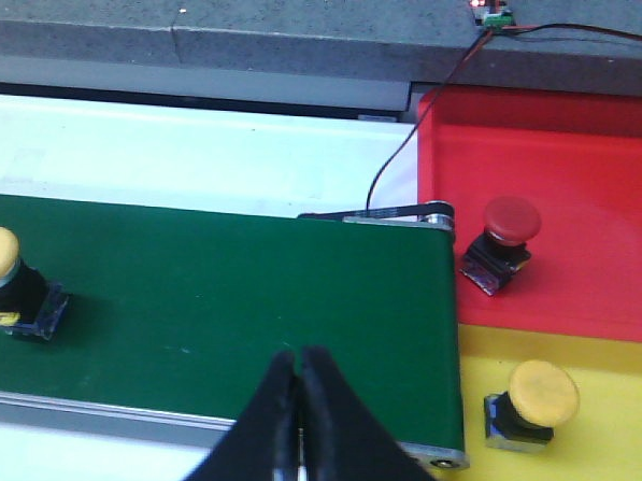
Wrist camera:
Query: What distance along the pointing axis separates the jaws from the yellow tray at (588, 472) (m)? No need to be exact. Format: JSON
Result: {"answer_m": 0.17}
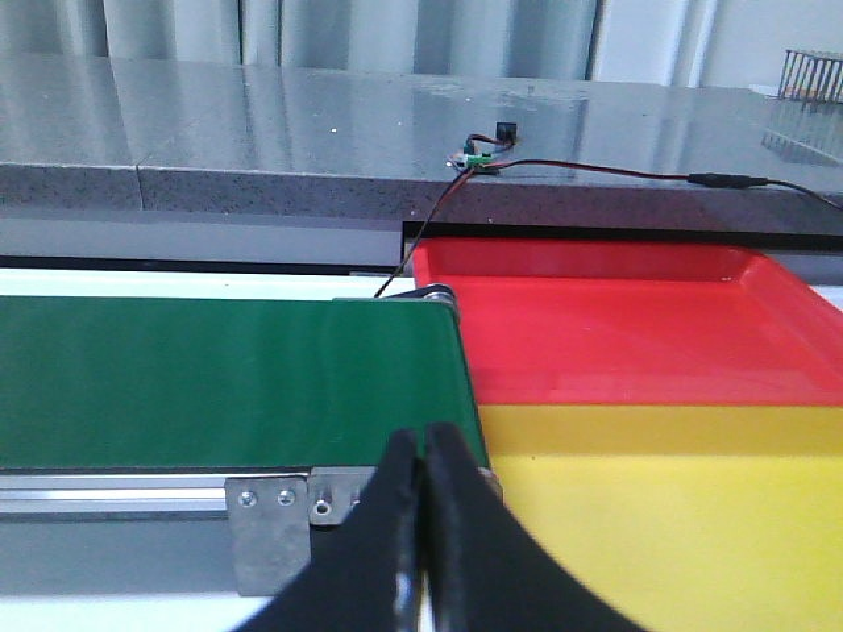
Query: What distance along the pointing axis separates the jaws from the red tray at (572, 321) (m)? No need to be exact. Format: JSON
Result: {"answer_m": 0.39}
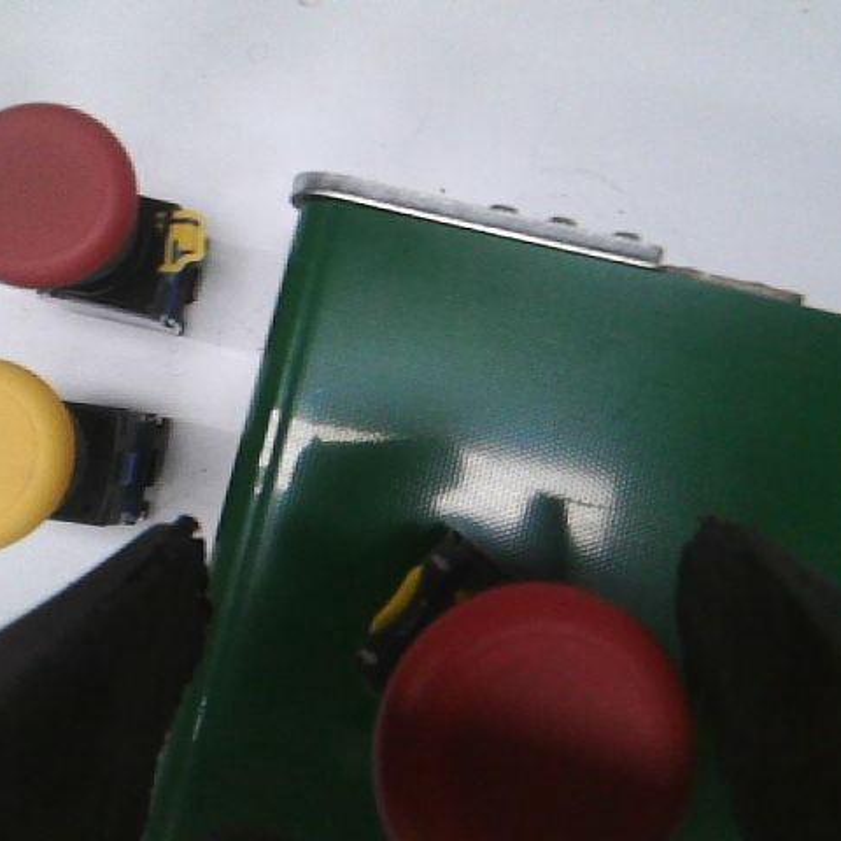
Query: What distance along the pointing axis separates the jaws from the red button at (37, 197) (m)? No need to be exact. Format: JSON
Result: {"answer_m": 0.08}
